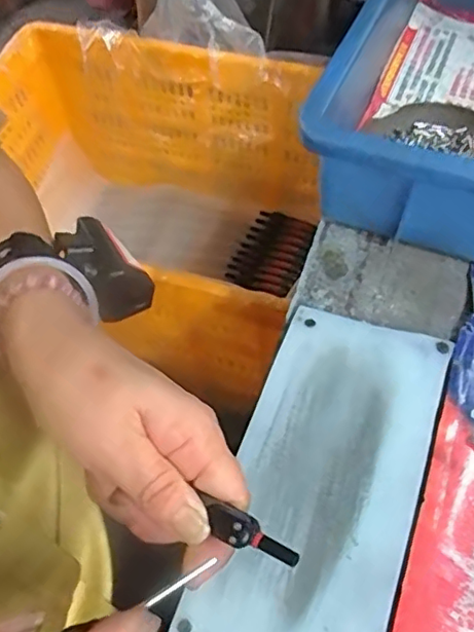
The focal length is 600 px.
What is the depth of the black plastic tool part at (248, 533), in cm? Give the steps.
Endpoints: (197, 491), (298, 562)
Physical span ≈ 5.2 cm
Span in pixels = √((298 - 197)² + (562 - 491)²) = 123 px
Depth = focal length · physical span / span in pixels = 600 · 5.2 / 123 = 25.4 cm
